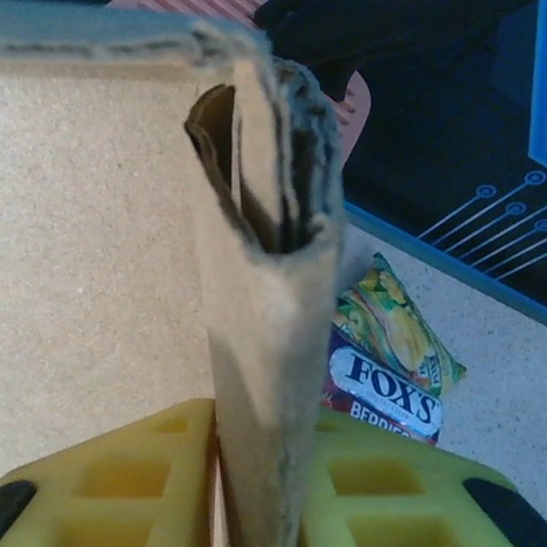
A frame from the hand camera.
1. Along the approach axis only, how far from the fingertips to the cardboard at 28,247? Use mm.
The approach-axis offset between the TCP and the cardboard at 28,247 is 31mm.
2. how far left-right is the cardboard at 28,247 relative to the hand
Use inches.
The sideways correction needed to align the end effector with the cardboard at 28,247 is 1.8in to the left.
